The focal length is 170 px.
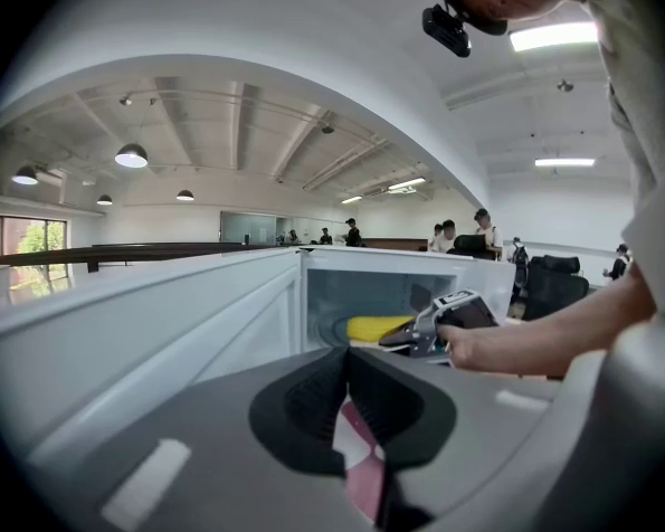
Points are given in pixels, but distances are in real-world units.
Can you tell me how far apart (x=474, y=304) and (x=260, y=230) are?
5446 mm

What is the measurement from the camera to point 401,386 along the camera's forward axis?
0.061 meters

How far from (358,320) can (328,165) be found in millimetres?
4835

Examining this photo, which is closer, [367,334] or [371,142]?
[367,334]

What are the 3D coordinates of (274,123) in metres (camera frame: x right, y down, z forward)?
(-1.203, -2.864, 2.703)

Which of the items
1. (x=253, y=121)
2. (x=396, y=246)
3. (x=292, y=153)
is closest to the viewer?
(x=253, y=121)

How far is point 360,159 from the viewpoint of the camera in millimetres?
3687

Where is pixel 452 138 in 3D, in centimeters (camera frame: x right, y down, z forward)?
(177.8, -193.3, 181.1)

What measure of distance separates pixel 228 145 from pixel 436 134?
431.8 centimetres

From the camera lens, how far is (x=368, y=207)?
5.433 meters

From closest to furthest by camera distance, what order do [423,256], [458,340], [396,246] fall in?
[458,340], [423,256], [396,246]

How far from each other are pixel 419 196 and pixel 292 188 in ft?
12.942

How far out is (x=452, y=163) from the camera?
1822 millimetres

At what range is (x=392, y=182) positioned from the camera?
4.303 meters

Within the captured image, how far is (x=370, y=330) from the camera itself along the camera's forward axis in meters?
0.319

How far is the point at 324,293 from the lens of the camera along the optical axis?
20.90 inches

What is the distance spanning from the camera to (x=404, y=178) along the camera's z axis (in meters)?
4.037

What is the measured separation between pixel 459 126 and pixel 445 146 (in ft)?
3.438

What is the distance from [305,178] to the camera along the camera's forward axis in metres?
5.034

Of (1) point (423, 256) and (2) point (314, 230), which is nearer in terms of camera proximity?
(1) point (423, 256)

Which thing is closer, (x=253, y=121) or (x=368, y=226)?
(x=253, y=121)

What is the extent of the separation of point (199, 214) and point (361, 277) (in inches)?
213.96

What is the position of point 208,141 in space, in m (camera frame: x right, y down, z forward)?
(-2.898, -2.853, 2.860)
